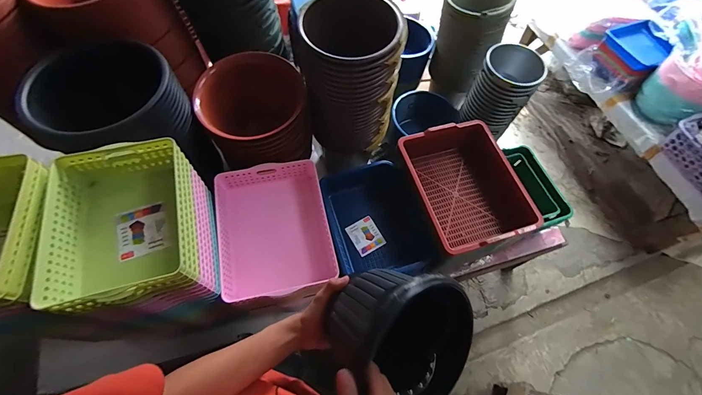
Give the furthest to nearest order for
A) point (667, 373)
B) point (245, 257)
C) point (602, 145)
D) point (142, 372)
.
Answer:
point (602, 145)
point (667, 373)
point (245, 257)
point (142, 372)

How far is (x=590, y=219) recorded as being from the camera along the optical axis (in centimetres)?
170.8

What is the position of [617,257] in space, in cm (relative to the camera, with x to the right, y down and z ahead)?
(137.9, 30.9, 158.0)

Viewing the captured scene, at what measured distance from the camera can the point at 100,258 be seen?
58.4 cm

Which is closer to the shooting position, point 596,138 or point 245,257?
point 245,257

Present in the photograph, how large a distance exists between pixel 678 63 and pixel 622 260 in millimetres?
937

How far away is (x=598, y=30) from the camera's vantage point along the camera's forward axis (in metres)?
1.55

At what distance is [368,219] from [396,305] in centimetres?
57.9

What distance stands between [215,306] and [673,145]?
6.190ft

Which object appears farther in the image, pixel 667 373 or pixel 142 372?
pixel 667 373

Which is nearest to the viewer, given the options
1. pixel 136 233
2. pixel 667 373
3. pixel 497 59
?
pixel 136 233

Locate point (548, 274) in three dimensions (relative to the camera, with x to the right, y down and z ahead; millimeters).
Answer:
(1008, 392, 1559)

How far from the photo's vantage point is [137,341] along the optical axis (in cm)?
82.5

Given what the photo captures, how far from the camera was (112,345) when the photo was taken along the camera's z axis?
796mm

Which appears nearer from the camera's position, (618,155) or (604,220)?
(604,220)

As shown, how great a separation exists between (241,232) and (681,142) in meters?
1.79

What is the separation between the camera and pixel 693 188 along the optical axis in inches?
51.28

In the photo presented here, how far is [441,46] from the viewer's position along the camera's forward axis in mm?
1210

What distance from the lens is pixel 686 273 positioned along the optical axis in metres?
1.52

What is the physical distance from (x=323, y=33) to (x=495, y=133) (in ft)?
2.48

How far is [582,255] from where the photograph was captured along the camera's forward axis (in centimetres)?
158.6

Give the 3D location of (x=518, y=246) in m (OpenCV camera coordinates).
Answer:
(0.650, 0.191, 1.188)

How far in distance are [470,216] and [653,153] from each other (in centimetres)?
117.3
